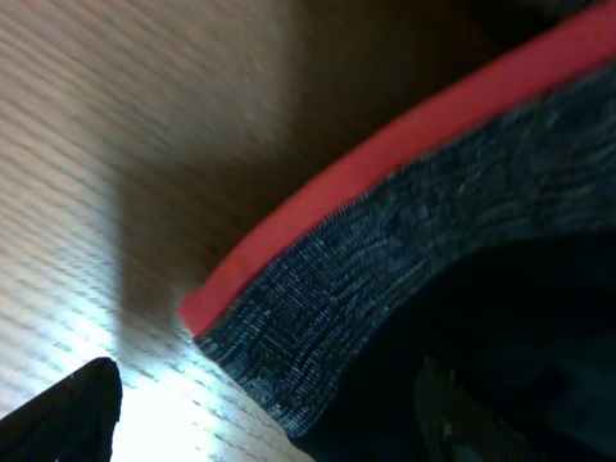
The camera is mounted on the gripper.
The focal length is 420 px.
I want to know how far the surface at (132, 285) is from the surface at (244, 32). Roughly is fine. Don't use digits.
seven centimetres
How far is the surface at (217, 144) from me, looking through this camera? Roughly is fine. Don't use digits.
eleven centimetres
Based on this photo, what's the distance between the surface at (217, 144) and the surface at (256, 60)? Roughly is fine. Don't use digits.
two centimetres
For this image, determine the depth of the surface at (256, 60). Roughly is fine. Don't use digits.
ten centimetres
what's the real distance the surface at (262, 415) to the surface at (111, 439)
Roughly is fine. Don't use digits.
four centimetres
24 centimetres — is the surface at (262, 415) closer than that to the camera? Answer yes or no.
yes
Can you tell if the surface at (111, 439) is closer to the camera than the surface at (413, 27)? Answer yes or no.
yes
